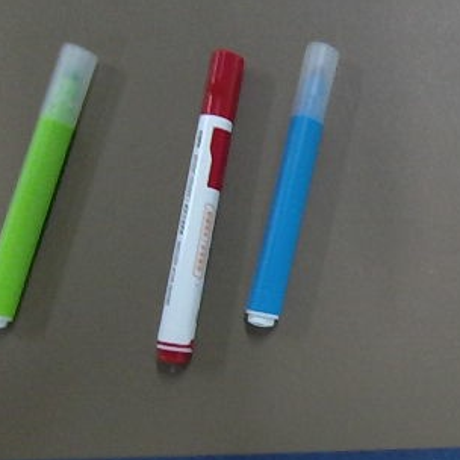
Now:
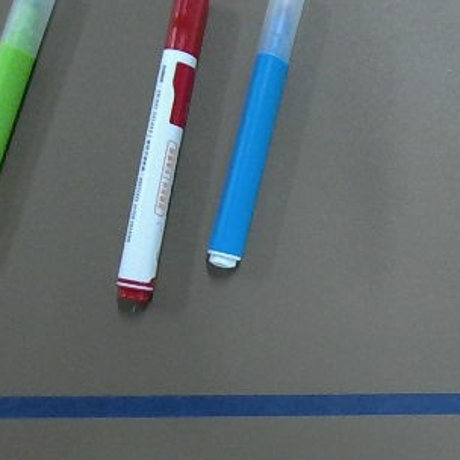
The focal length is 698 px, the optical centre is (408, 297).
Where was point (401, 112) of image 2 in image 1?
[435, 166]
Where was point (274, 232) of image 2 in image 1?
[312, 289]
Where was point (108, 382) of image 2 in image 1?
[150, 445]
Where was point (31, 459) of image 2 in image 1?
out of view
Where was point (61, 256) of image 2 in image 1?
[102, 321]
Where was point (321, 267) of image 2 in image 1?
[360, 323]
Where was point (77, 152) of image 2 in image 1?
[117, 217]
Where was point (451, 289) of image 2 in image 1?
out of view
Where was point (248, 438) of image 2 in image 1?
out of view
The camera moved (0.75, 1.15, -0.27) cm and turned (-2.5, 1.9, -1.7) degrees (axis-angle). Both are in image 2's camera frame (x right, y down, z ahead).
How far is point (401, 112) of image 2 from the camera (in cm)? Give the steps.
Match in image 1: (435, 166)
Lens distortion: small
Corrected for the turn = (435, 166) rotated by (2.5, -1.9, 1.7) degrees = (416, 135)
Shift in y = 135 - 112 = 23 px
Pixels from centre = 135 - 297 = -162 px
Depth = (focal length × move down - pixels from centre × move ahead) / shift = (698 × 1.15 - (-162) × (-0.27)) / 23 = (802.7 - 43.74) / 23 = 758.96 / 23 = 33.0 cm
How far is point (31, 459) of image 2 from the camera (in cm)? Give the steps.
Match in image 1: out of view, so can't triangulate
Depth by eye ≈ 31.7 cm
